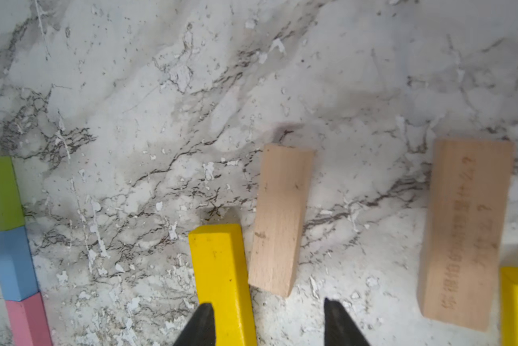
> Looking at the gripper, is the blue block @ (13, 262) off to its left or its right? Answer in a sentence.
From the hand's current position, the blue block @ (13, 262) is to the left.
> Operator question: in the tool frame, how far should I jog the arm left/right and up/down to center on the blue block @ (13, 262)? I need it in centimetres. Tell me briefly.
Move the gripper 22 centimetres left and 9 centimetres down.
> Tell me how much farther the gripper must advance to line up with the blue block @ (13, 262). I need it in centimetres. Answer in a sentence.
For the fingertips to be even with the blue block @ (13, 262), the arm must advance 11 centimetres.
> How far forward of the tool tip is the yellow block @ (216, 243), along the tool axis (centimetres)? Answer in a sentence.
Along where the gripper points, the separation between its tips and the yellow block @ (216, 243) is 6 centimetres.
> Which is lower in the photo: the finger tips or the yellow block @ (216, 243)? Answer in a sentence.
In the photo, the finger tips appear lower than the yellow block @ (216, 243).
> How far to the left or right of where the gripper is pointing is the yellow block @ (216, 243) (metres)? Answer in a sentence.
The lateral move that lines the hand up with the yellow block @ (216, 243) is 0.03 metres left.
